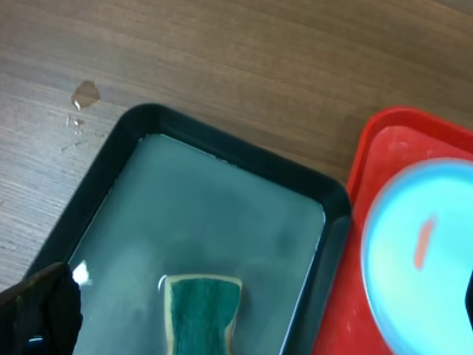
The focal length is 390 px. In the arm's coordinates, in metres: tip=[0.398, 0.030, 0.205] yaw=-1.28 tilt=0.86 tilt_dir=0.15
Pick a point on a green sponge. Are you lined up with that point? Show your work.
Green sponge: pixel (202, 295)
Spot straight below the gripper: (223, 299)
Gap right in the picture ≈ -0.014 m
Gap up in the picture ≈ 0.002 m
Picture right, in the arm's axes = (cos(yaw), sin(yaw)) = (cos(-1.28), sin(-1.28)) = (0.287, -0.958)
Picture up, in the arm's axes = (-sin(yaw), cos(yaw)) = (0.958, 0.287)
Move = gap right × picture right + gap up × picture up = -0.014 × (0.287, -0.958) + 0.002 × (0.958, 0.287) = (-0.002, 0.014) m
New position = tip + move = (0.398, 0.030) + (-0.002, 0.014) = (0.396, 0.044) m
Length of the move = √((-0.002)² + 0.014²) = 0.014 m
Lined up (within 0.02 m)? 0.014 < 0.02, so yes
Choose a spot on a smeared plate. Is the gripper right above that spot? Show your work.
Smeared plate: pixel (454, 218)
Spot straight below the gripper: (223, 299)
Gap right in the picture ≈ 0.201 m
Gap up in the picture ≈ 0.070 m
Picture right, in the arm's axes = (cos(yaw), sin(yaw)) = (cos(-1.28), sin(-1.28)) = (0.287, -0.958)
Picture up, in the arm's axes = (-sin(yaw), cos(yaw)) = (0.958, 0.287)
Move = gap right × picture right + gap up × picture up = 0.201 × (0.287, -0.958) + 0.070 × (0.958, 0.287) = (0.125, -0.172) m
New position = tip + move = (0.398, 0.030) + (0.125, -0.172) = (0.523, -0.142) m
Length of the move = √(0.125² + (-0.172)²) = 0.213 m
Lined up (within 0.02 m)? 0.213 ≥ 0.02, so no
